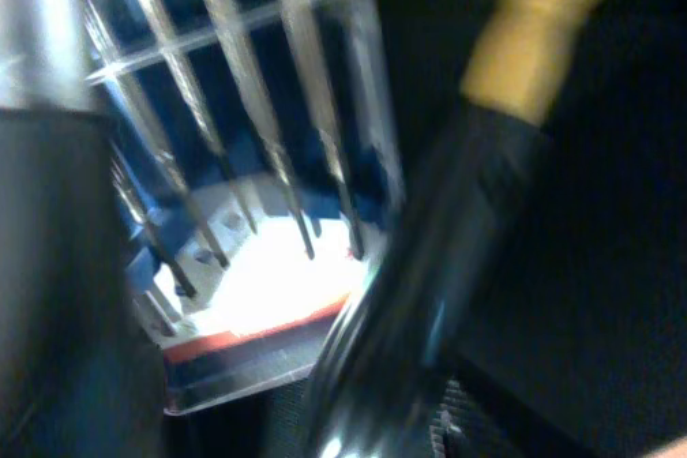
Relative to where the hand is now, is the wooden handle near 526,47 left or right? right
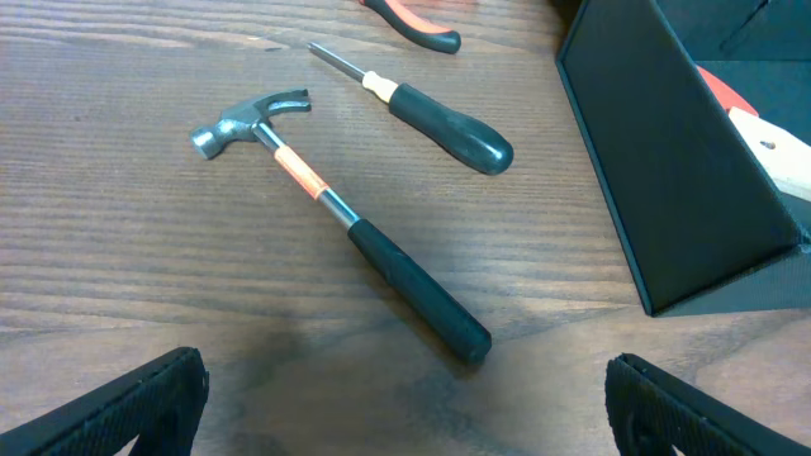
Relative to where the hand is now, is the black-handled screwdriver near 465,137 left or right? right
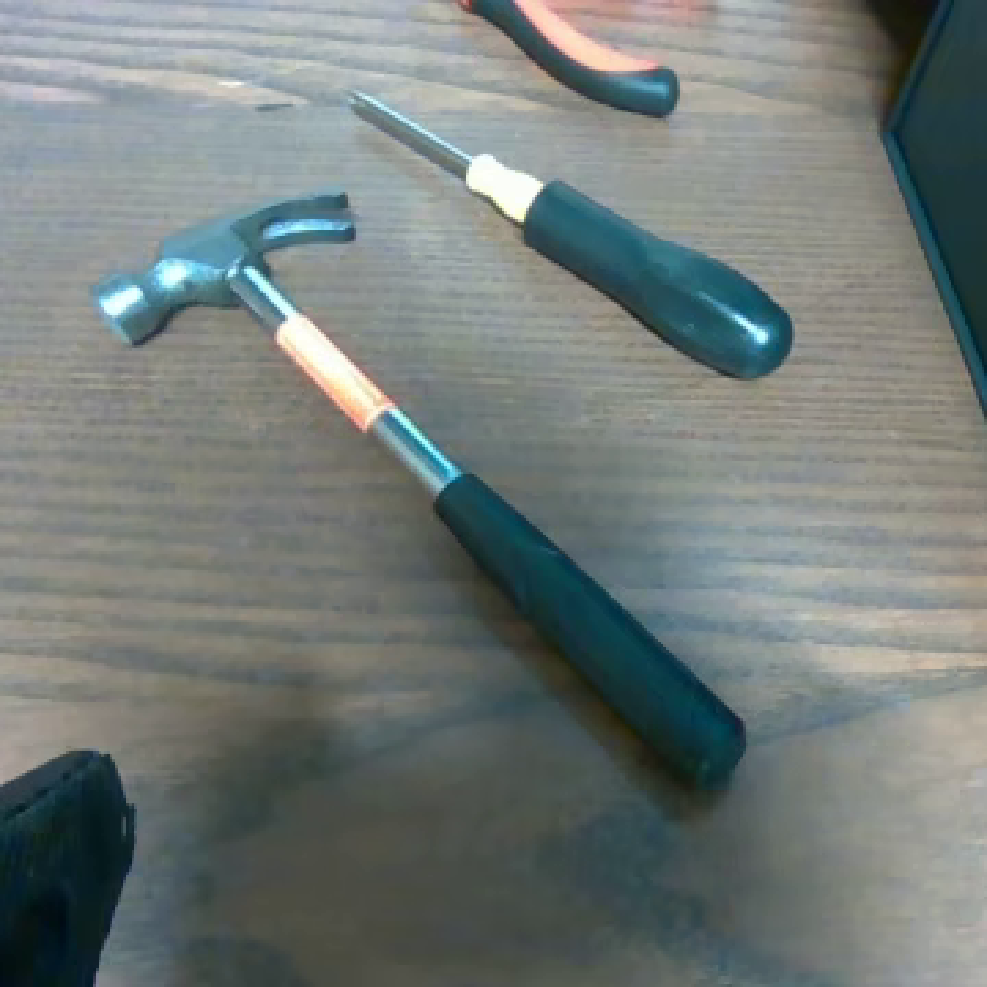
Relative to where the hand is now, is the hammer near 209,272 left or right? left
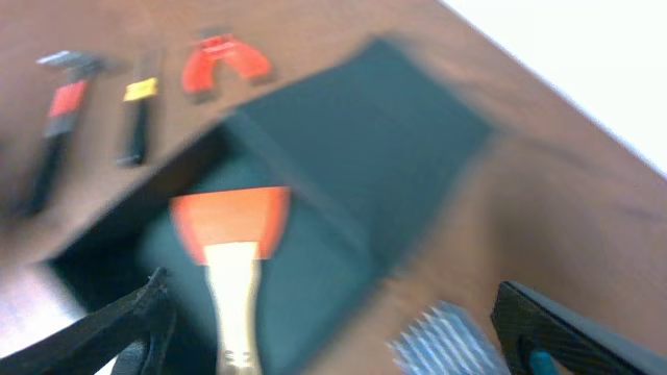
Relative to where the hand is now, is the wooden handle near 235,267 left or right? left
